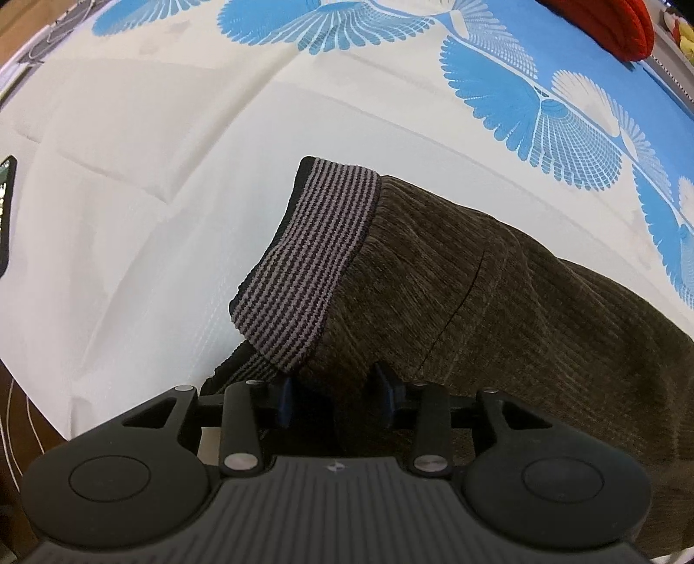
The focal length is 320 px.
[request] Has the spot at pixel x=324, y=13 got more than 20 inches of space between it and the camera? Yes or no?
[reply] No
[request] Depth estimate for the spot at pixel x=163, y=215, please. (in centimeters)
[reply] 20 centimeters
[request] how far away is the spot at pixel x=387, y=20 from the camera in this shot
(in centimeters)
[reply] 28 centimeters
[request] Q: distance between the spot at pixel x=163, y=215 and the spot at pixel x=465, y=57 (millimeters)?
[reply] 345 millimeters
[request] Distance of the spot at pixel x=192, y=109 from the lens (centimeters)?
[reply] 23 centimeters
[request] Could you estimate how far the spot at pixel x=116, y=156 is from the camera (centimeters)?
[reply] 21 centimeters
